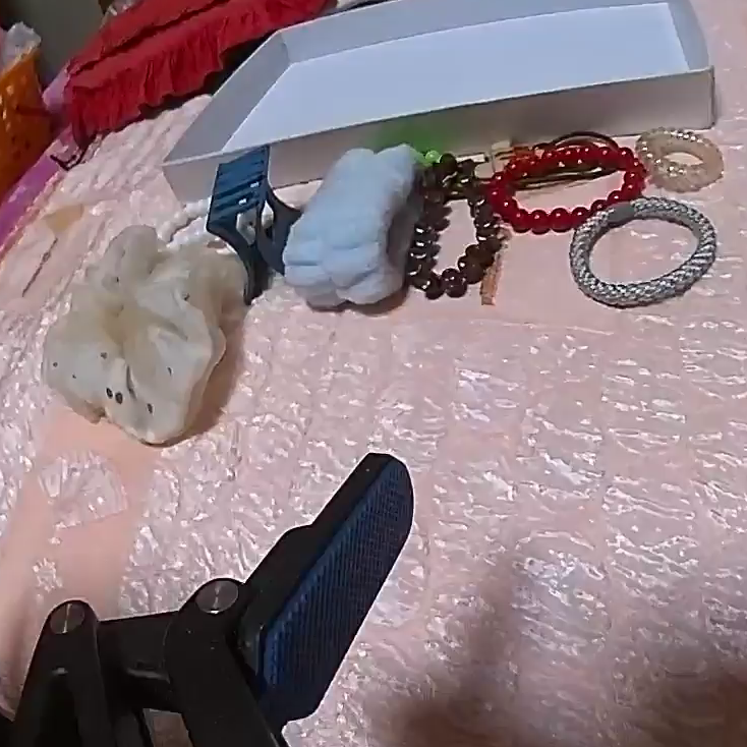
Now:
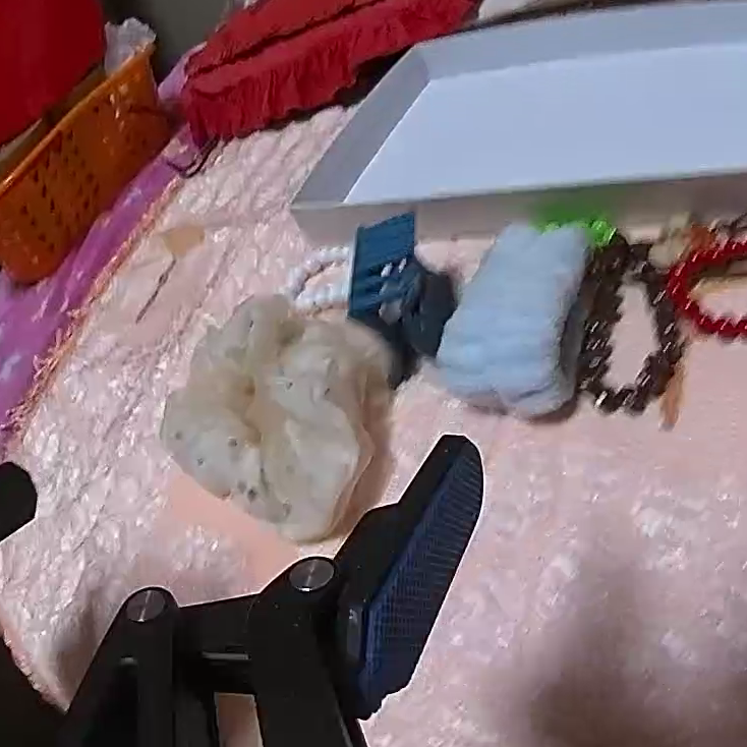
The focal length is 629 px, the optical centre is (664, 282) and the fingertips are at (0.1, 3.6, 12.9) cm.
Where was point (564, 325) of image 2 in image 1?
[392, 218]
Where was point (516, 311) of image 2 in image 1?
[351, 206]
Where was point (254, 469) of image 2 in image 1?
[121, 376]
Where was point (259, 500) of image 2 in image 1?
[124, 403]
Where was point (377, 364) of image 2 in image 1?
[233, 285]
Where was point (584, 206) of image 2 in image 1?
[417, 131]
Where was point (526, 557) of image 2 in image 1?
[359, 423]
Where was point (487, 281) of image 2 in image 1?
[329, 190]
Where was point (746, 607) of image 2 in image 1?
[560, 441]
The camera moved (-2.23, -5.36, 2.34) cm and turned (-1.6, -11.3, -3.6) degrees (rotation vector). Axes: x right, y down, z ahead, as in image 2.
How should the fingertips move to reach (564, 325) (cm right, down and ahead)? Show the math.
Same point in image 1: (392, 218)
Lens distortion: noticeable, but triangulation still works here
Without the rotation = (392, 218) rotated by (1.6, 11.3, 3.6) degrees = (533, 192)
Shift in y = 192 − 325 = -133 px
Pixels from centre = 192 − 282 = -90 px
Depth = (focal length × move down − pixels from centre × move ahead) / shift = (629 × (-5.36) − (-90) × 2.34) / (-133) = (-3371.44 − (-210.6)) / (-133) = -3160.84 / (-133) = 23.8 cm
Right of the camera = (x − centre x) × depth / focal length = (564 − 664) × 23.8 / 629 = -3.8 cm
Down from the camera = (y − centre y) × depth / focal length = (325 − 282) × 23.8 / 629 = 1.6 cm
From the fingertips = (right, down, depth) − fingertips = (-3.8, 1.6, 23.8) − (0.1, 3.6, 12.9) = (-3.9, -2.0, 10.9) cm
Would the fingertips close on that exact spot? no
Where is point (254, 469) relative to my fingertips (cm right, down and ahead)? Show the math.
Same point in image 1: (121, 376)
Lens distortion: too large to triangulate
Estimated depth ≈ 19.7 cm
Right of the camera ≈ -15.8 cm
Down from the camera ≈ 7.2 cm
From the fingertips = (right, down, depth) − fingertips = (-15.8, 7.2, 19.7) − (0.1, 3.6, 12.9) = (-15.9, 3.6, 6.8) cm
Would the fingertips close on that exact spot? no
